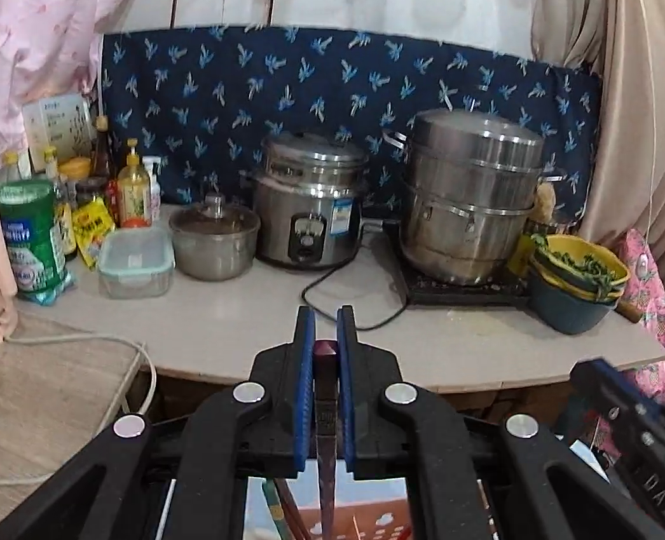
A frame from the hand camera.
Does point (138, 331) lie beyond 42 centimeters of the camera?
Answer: yes
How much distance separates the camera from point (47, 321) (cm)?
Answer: 51.7 centimeters
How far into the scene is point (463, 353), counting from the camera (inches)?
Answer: 25.8 inches
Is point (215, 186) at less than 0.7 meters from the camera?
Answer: no
